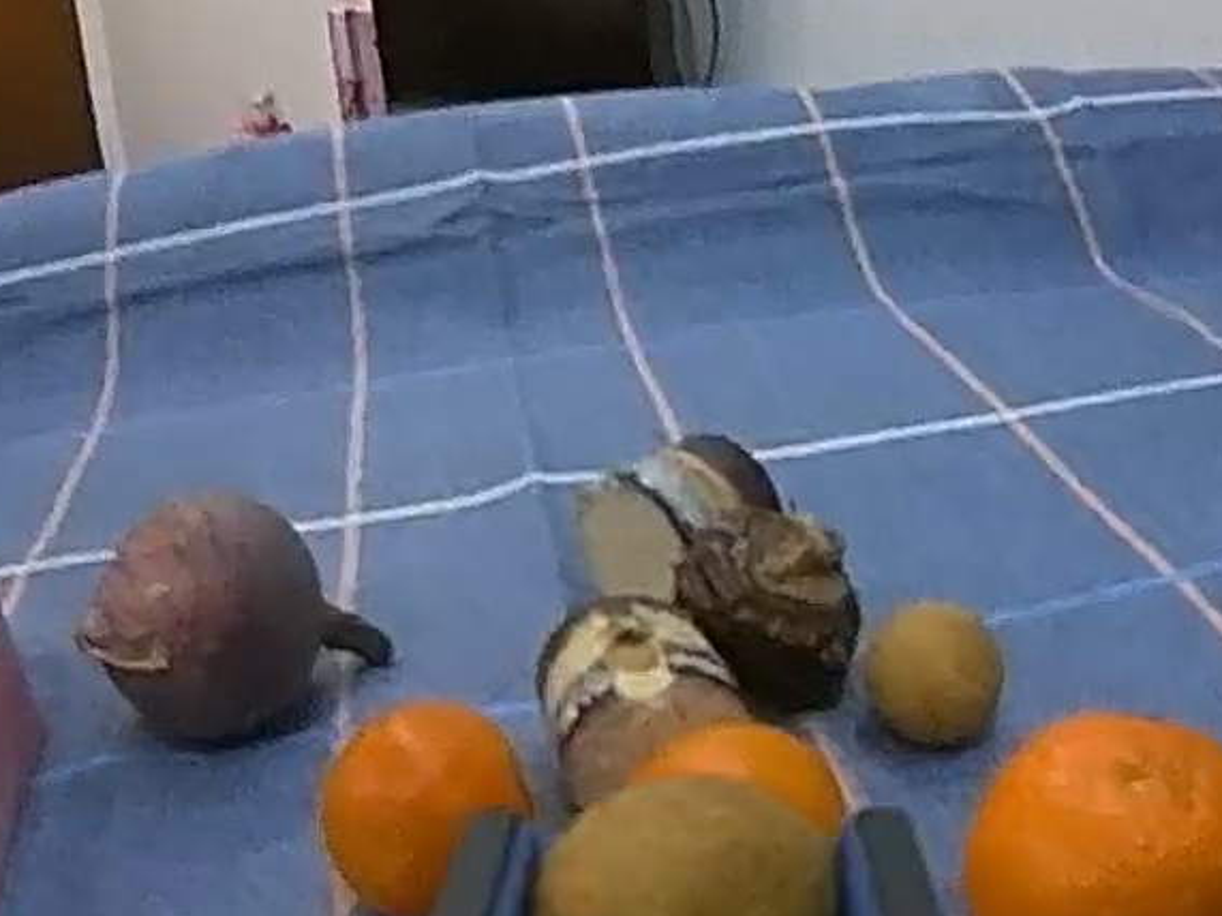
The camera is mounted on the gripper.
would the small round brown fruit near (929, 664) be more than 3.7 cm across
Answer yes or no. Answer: no
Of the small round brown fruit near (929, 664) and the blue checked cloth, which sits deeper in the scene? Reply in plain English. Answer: The blue checked cloth is further away.
